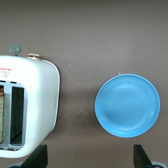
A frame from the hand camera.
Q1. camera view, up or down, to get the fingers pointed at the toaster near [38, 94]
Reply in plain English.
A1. Per the wrist feed, pointing the jaws at the toaster near [38, 94] needs a move up.

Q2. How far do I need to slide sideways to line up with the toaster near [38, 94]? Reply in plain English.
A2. Centering the tool tip on the toaster near [38, 94] calls for a sideways translation of 11.9 cm to the left.

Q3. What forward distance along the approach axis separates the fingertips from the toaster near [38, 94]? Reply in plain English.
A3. The forward distance from the fingertips along the gripper's axis to the toaster near [38, 94] is 14.6 cm.

